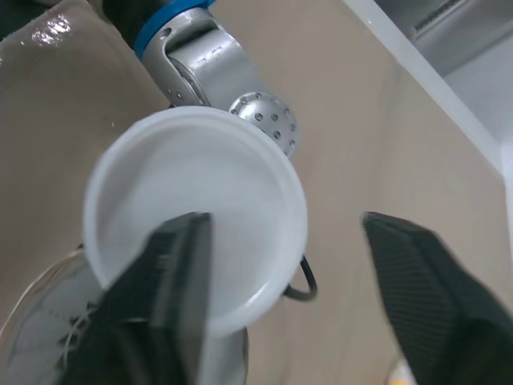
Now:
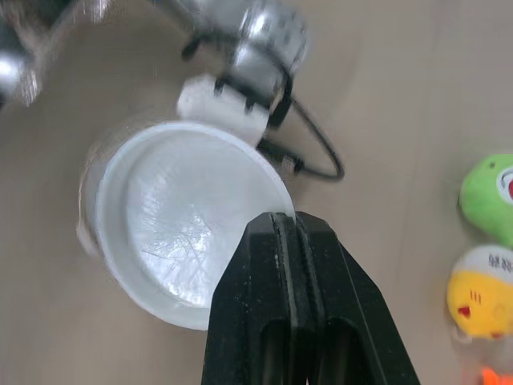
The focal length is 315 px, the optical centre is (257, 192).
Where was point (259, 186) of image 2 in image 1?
moved
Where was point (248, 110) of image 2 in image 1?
moved
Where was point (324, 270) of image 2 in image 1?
on the gripper
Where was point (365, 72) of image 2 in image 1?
[325, 166]
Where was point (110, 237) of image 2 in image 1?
moved
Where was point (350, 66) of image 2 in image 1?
[313, 158]
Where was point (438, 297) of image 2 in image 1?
out of view
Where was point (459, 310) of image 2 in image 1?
out of view
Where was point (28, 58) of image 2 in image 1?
out of view
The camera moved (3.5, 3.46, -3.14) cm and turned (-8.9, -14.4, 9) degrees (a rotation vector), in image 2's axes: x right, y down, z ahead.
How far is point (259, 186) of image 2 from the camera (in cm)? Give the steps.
Same point in image 1: it moved, so can't triangulate
Estimated depth ≈ 10.6 cm
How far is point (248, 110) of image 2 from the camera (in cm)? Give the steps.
Same point in image 1: it moved, so can't triangulate
Estimated depth ≈ 18.6 cm
